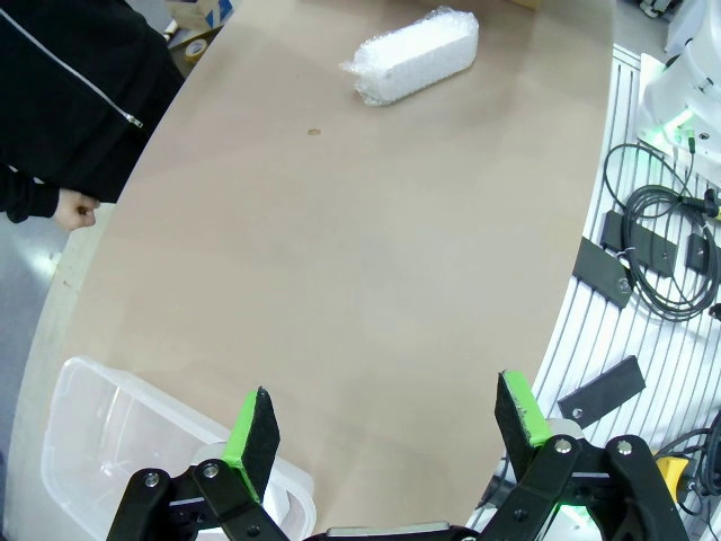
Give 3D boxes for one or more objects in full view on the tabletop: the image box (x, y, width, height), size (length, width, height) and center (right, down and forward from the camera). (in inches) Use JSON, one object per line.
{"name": "bubble wrapped package", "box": [341, 7, 138, 99], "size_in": [6.7, 2.4, 3.2], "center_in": [2.7, -10.2, 18.2]}

